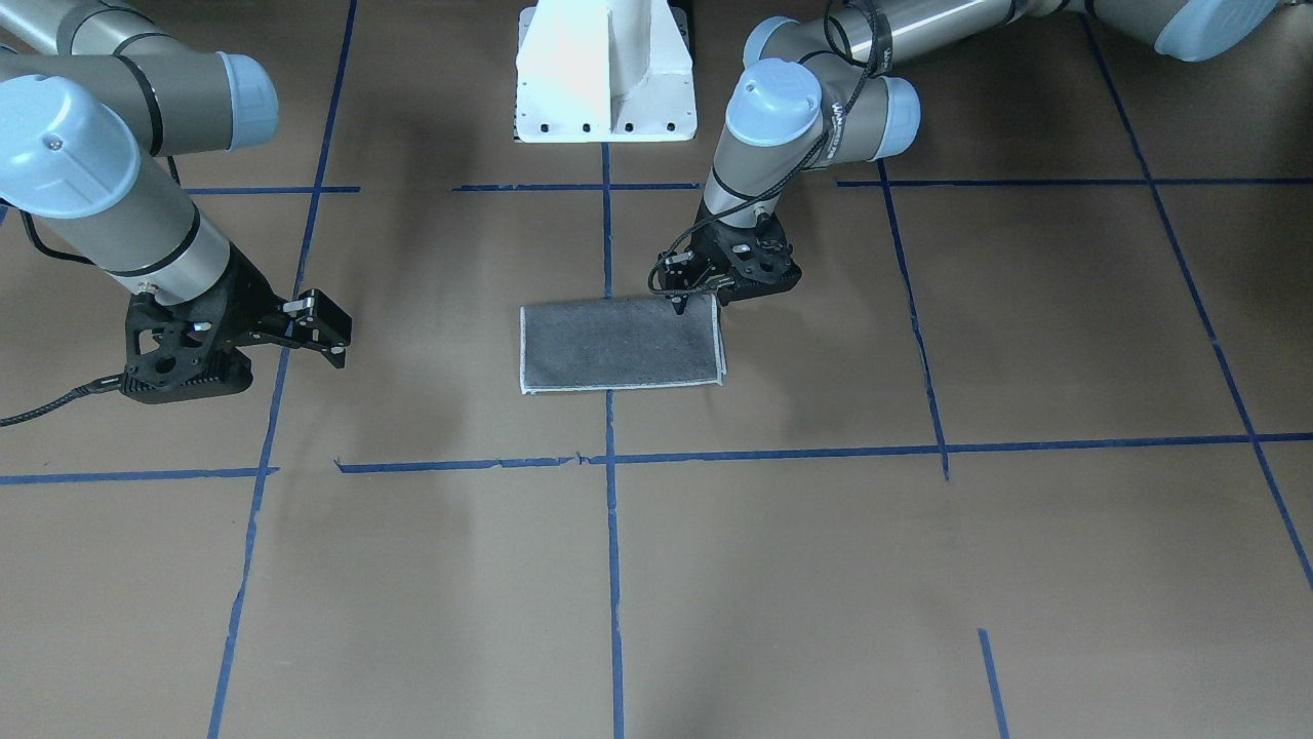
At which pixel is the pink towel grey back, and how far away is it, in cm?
(646, 342), 89.0 cm
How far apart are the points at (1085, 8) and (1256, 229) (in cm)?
47.9
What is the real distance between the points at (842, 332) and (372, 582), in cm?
63.6
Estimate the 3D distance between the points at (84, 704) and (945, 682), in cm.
87.6
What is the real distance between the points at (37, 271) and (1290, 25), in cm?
192.9
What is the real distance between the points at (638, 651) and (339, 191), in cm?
72.0
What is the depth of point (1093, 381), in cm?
91.0
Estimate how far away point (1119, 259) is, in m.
0.988
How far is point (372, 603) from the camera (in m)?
0.758
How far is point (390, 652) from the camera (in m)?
0.744
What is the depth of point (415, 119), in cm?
102.6
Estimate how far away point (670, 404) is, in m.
0.864
